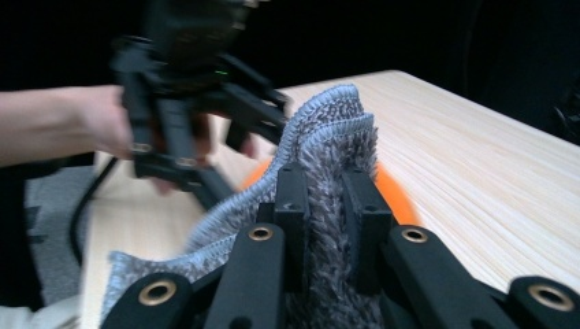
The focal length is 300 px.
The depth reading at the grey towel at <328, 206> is 3.5 inches.
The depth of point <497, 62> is 52.1 inches.
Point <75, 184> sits 53.5 inches from the camera.
